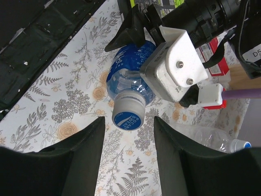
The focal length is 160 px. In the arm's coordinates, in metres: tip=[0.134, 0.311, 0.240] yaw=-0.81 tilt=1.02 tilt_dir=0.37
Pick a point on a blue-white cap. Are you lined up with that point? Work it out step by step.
Blue-white cap: at (128, 115)
Where the gripper would land if lowered vertically: (128, 120)
Gap right in the image: about -0.005 m
Gap up in the image: about 0.005 m
Image right, in the arm's axes = (cos(yaw), sin(yaw)) = (cos(-0.81), sin(-0.81)) = (0.689, -0.724)
Image up, in the arm's axes = (-sin(yaw), cos(yaw)) = (0.724, 0.689)
Move = gap right * image right + gap up * image up = -0.005 * (0.689, -0.724) + 0.005 * (0.724, 0.689) = (0.000, 0.007) m
New position = tip + move = (0.134, 0.311) + (0.000, 0.007) = (0.134, 0.318) m
Distance to move = sqrt(0.000^2 + 0.007^2) = 0.007 m
Lined up (within 0.02 m)? 0.007 < 0.02, so yes
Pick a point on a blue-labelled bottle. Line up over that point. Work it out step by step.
Blue-labelled bottle: at (129, 69)
Where the gripper would land if lowered vertically: (128, 120)
Gap right in the image: about 0.007 m
Gap up in the image: about 0.050 m
Image right, in the arm's axes = (cos(yaw), sin(yaw)) = (cos(-0.81), sin(-0.81)) = (0.689, -0.724)
Image up, in the arm's axes = (-sin(yaw), cos(yaw)) = (0.724, 0.689)
Move = gap right * image right + gap up * image up = 0.007 * (0.689, -0.724) + 0.050 * (0.724, 0.689) = (0.041, 0.029) m
New position = tip + move = (0.134, 0.311) + (0.041, 0.029) = (0.175, 0.340) m
Distance to move = sqrt(0.041^2 + 0.029^2) = 0.050 m
Lined up before the move (within 0.02 m)? 0.050 >= 0.02, so no
